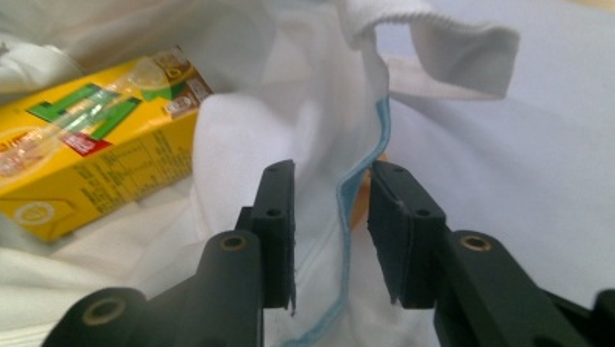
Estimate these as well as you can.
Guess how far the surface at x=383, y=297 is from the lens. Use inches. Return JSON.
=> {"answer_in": 5.7}
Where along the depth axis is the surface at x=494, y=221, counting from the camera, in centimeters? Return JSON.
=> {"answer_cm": 16.5}
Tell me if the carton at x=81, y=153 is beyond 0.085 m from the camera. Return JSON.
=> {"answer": true}
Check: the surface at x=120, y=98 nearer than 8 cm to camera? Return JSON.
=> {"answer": false}
